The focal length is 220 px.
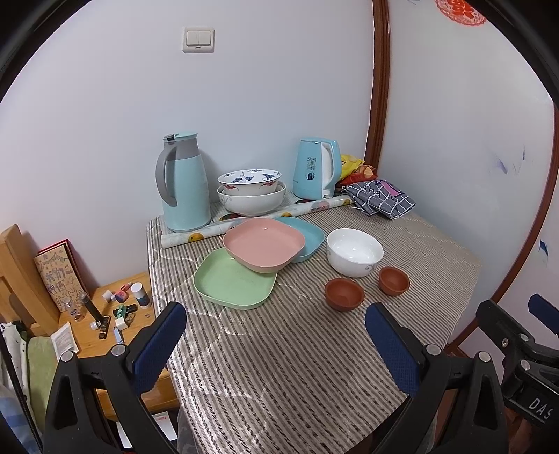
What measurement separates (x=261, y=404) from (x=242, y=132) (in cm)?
66.6

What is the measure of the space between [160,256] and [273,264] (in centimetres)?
26.1

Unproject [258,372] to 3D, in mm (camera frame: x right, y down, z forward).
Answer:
(-25, 178, 257)

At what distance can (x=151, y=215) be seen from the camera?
1.855ft

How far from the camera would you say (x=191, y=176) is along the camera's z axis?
45.9 cm

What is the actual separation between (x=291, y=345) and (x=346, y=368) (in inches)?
3.62

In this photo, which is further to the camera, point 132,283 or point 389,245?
point 132,283

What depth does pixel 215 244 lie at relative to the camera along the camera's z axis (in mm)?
487

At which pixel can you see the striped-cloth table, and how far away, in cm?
[280,349], 28.8 cm

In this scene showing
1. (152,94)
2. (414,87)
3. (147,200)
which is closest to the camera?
(152,94)

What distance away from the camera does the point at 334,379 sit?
0.249 m

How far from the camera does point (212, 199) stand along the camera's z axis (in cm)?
65.9

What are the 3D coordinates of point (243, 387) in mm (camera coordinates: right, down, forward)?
(-43, 192, 236)

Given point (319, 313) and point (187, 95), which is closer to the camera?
point (319, 313)

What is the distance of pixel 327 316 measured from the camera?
34.2cm

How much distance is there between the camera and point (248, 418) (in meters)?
0.200

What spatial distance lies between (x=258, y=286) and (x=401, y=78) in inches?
41.20

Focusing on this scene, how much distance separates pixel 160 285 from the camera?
1.207 feet
